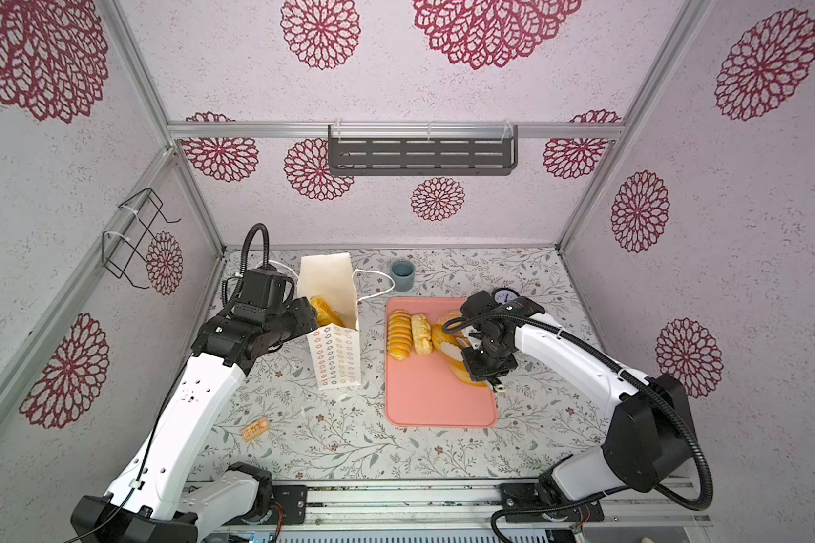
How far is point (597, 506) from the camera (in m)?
0.752
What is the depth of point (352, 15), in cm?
77.2
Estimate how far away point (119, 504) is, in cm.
37.8
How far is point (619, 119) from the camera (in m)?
0.948
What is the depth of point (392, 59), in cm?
83.4
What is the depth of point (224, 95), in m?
0.896
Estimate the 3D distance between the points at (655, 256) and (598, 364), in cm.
58.2
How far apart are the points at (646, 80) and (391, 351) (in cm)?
90.0
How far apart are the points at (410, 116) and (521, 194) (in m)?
0.439
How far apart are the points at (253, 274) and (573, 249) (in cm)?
111.9
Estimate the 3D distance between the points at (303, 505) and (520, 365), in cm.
62.3
